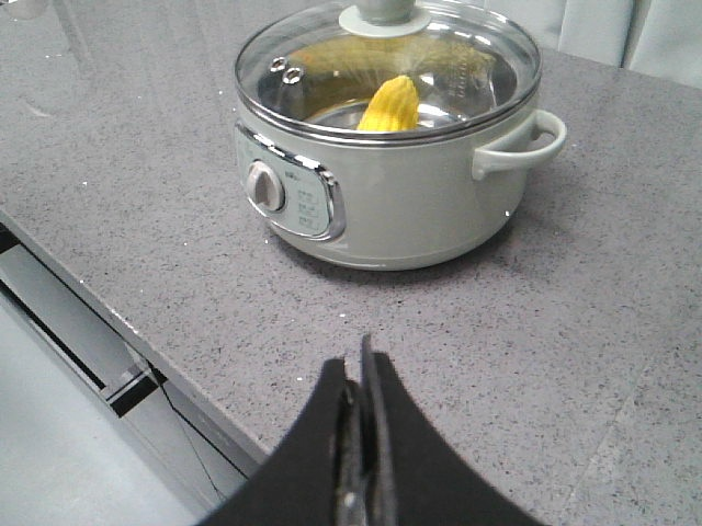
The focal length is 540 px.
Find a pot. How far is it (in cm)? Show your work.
Location: (410, 196)
Edge pixels: (236, 137), (565, 131)
Apparent span = sqrt((565 - 236)^2 + (137 - 131)^2) = 329 px
Actual span: about 23.5 cm
Depth = focal length * actual span / apparent span = 540 * 23.5 / 329 = 38.6 cm
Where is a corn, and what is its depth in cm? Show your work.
Location: (391, 112)
Edge pixels: (370, 103), (418, 103)
Apparent span = 418 - 370 = 48 px
Actual span: about 4.2 cm
Depth = focal length * actual span / apparent span = 540 * 4.2 / 48 = 47.2 cm
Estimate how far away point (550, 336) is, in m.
0.393
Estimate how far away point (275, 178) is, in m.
0.385
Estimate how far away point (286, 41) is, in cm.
47.7
